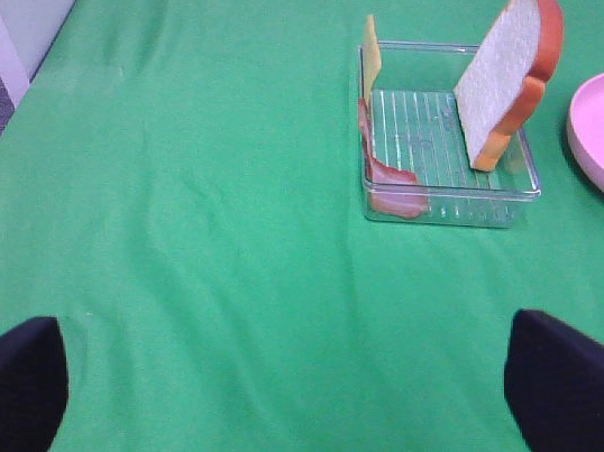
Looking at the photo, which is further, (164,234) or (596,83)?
(596,83)

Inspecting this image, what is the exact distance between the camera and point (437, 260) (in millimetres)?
442

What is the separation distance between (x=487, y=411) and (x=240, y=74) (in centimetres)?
39.4

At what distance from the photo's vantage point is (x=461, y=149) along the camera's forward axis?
1.702 ft

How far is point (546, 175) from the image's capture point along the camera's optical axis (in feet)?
1.656

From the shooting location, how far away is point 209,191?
0.477m

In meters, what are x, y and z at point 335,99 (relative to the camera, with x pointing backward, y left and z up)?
(-0.559, -0.034, 0.129)

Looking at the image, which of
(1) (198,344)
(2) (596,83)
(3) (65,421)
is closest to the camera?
(3) (65,421)

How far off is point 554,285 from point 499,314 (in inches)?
2.15

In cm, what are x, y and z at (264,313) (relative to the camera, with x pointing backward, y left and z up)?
(-40.6, 2.8, -6.4)

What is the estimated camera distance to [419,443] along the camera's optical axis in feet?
1.167

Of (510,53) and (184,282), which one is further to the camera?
(510,53)

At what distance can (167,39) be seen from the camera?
24.08 inches

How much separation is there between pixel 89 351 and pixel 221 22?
1.356ft

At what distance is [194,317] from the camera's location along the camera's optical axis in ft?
1.316

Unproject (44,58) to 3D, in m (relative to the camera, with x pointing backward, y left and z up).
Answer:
(-0.596, 0.281, 0.183)

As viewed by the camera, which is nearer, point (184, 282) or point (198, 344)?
point (198, 344)

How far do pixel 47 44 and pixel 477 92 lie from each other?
45.7cm

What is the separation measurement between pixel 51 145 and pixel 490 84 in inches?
15.63

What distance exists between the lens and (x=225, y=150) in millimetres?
507

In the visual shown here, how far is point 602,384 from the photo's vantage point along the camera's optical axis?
0.092 metres

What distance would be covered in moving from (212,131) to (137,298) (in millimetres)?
187

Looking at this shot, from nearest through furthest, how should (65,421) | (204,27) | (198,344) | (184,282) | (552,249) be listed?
1. (65,421)
2. (198,344)
3. (184,282)
4. (552,249)
5. (204,27)
